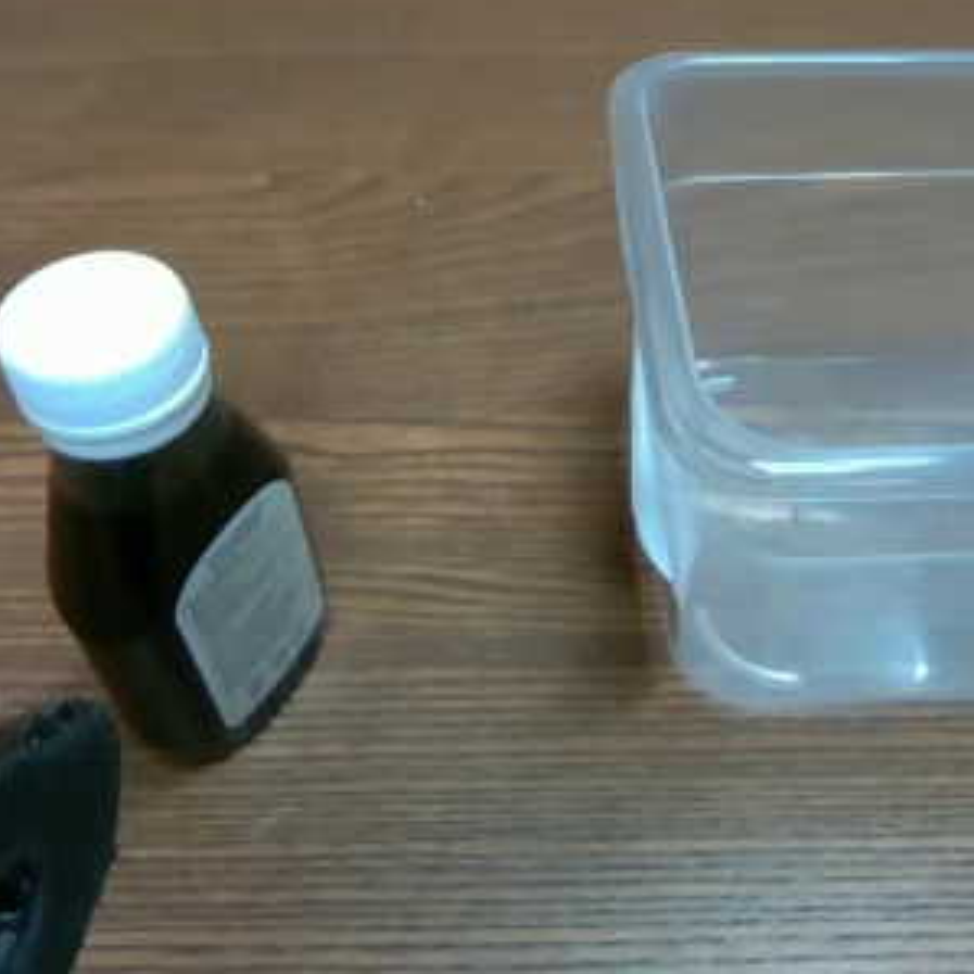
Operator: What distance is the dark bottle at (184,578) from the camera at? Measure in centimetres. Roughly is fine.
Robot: Depth: 19 cm.
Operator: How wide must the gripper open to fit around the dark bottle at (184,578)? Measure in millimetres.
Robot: 43 mm wide.
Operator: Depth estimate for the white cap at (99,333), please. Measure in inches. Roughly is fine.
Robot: Roughly 6 in from the viewpoint.
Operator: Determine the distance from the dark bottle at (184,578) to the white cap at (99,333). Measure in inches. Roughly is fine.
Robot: I'd say 2 in.
